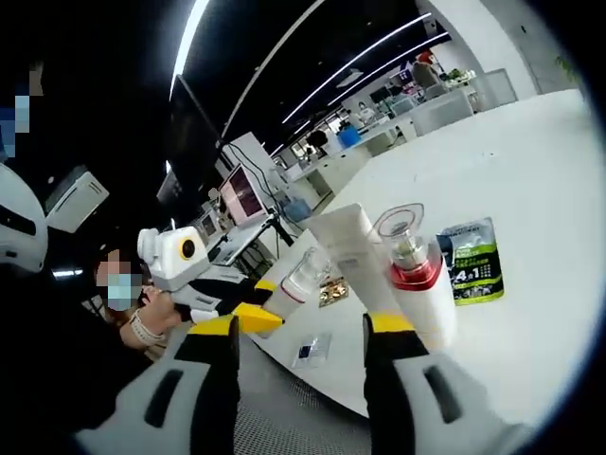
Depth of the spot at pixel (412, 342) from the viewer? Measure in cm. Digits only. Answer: 7.1
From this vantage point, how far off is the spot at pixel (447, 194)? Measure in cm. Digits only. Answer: 35.5
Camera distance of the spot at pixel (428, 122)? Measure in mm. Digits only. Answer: 888
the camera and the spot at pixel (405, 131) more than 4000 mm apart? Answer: No.
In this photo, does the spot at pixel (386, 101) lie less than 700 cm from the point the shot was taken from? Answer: Yes.
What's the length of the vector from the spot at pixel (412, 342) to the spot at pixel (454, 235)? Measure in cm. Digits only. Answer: 27.7
